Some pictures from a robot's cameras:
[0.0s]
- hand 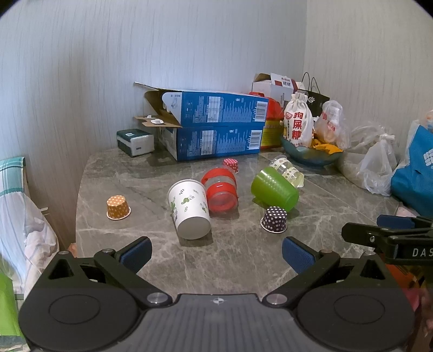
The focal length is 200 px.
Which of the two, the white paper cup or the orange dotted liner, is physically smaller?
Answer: The orange dotted liner.
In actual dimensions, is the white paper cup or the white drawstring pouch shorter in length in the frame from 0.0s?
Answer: The white paper cup.
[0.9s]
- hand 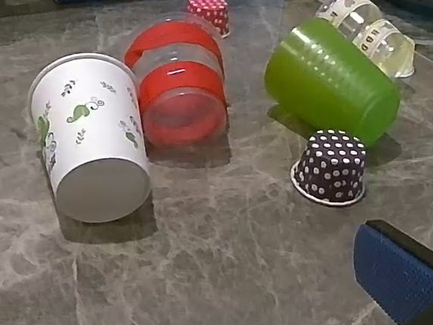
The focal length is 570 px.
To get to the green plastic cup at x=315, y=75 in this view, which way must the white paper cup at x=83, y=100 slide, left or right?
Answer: Right.
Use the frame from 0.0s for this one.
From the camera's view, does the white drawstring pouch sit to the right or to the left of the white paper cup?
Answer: Right.
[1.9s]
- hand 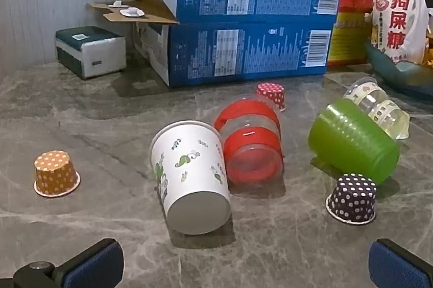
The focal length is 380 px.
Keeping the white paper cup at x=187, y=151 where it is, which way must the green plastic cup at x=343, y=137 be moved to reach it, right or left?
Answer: Left.
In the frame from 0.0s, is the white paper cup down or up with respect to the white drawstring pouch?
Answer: Down.
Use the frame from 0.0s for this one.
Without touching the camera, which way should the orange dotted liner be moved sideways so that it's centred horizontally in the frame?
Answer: Right.
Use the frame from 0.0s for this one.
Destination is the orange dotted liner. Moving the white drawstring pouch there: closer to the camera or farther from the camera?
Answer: Closer.
